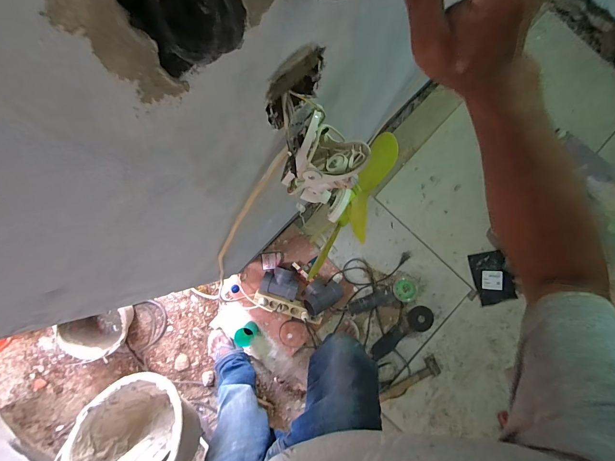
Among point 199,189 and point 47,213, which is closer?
point 47,213

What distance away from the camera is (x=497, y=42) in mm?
195

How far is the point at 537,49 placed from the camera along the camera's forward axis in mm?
1395

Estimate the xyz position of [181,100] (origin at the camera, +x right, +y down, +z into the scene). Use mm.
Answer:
(-81, -84, 203)

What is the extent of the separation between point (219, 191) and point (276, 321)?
0.985 m

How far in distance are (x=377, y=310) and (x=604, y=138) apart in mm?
1260

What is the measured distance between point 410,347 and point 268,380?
2.086ft

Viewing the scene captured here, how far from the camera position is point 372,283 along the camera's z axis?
1.280 m

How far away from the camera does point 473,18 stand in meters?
0.186

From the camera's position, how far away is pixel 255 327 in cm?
128.6

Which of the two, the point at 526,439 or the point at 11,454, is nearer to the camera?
the point at 526,439

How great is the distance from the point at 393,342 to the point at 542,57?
1.477 m

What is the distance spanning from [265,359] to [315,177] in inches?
43.33

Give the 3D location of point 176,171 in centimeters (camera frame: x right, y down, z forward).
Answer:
(-11.2, -5.1, 26.8)

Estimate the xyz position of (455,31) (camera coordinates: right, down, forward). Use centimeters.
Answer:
(9.6, -12.7, 19.6)

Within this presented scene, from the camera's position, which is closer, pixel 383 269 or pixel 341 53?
pixel 341 53

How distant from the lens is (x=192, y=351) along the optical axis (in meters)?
1.320

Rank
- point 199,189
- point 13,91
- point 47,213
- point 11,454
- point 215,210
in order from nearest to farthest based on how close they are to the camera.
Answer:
point 13,91, point 47,213, point 199,189, point 215,210, point 11,454

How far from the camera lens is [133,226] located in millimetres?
276

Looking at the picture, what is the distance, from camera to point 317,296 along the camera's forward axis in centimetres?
120.2

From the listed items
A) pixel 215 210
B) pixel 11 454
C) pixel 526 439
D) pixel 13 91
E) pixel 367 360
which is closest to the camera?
pixel 13 91

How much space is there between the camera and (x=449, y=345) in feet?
4.244

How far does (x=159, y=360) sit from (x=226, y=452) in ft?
2.554
